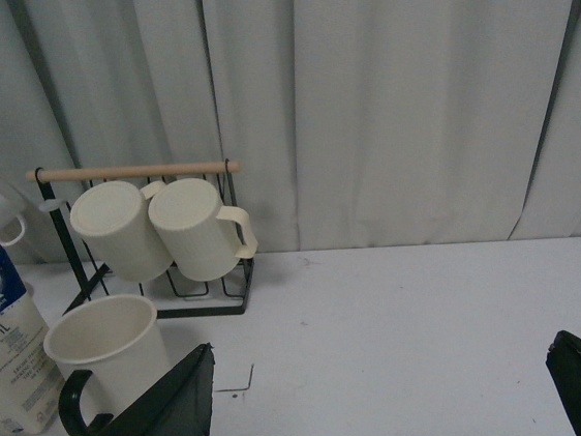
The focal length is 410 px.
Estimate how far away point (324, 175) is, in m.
0.564
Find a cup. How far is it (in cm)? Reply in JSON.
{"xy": [189, 216], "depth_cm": 42.0}
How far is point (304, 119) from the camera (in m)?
0.515
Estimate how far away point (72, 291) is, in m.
0.573
